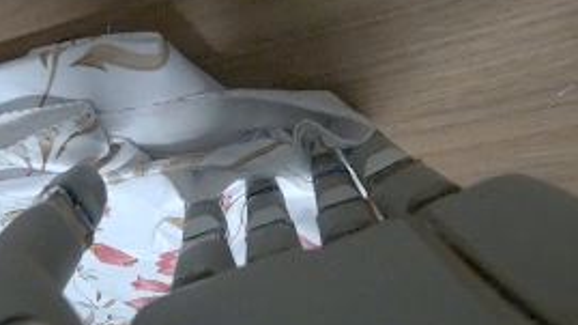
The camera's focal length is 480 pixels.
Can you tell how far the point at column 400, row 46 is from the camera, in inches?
It's 5.8 in away.
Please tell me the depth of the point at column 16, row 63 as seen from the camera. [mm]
It's 133 mm away.
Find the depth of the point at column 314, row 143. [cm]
The camera is 13.8 cm from the point at column 314, row 143.
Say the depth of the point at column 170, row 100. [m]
The point at column 170, row 100 sits about 0.139 m away.
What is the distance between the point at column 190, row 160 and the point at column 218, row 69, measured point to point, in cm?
Just about 2.8 cm.
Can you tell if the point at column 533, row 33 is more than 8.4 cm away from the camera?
yes
